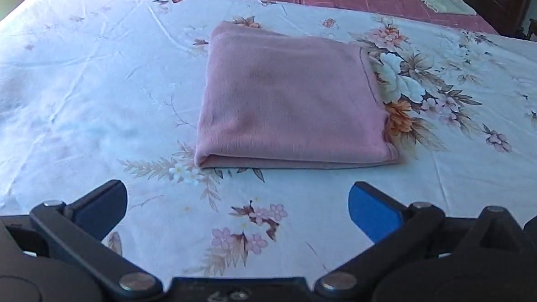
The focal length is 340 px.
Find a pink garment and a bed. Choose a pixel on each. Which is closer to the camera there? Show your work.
Pink garment: pixel (290, 104), depth ≈ 43.2 cm
Bed: pixel (74, 86), depth ≈ 48.8 cm
Comparison: 43.2 < 48.8
Answer: pink garment
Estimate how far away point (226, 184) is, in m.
0.373
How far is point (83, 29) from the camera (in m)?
0.609
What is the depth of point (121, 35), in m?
0.603
